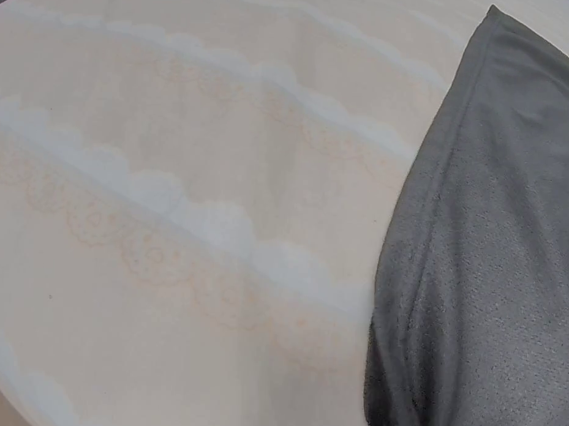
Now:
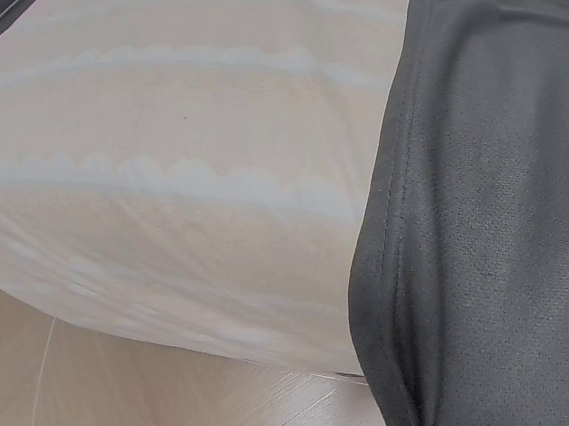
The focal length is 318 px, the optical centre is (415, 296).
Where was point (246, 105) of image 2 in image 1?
[124, 299]
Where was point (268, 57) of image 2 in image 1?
[186, 201]
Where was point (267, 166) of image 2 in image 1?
out of view
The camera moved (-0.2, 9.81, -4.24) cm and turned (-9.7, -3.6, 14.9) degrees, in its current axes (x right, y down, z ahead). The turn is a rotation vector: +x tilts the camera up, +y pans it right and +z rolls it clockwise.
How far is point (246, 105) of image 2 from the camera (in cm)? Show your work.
In image 1: (124, 299)
Lens distortion: too large to triangulate
Estimated depth ≈ 12.3 cm
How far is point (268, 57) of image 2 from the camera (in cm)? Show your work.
In image 1: (186, 201)
Lens distortion: too large to triangulate
Estimated depth ≈ 13.2 cm
